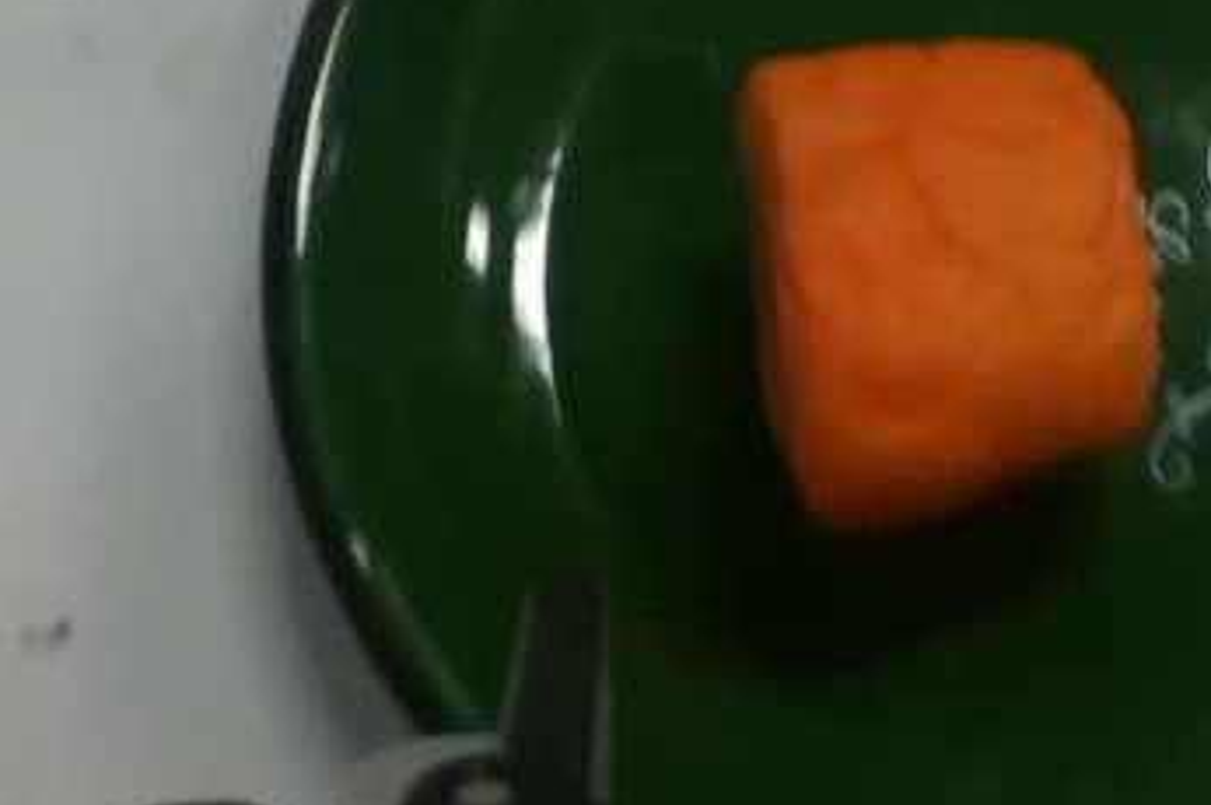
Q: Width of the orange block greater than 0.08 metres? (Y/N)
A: N.
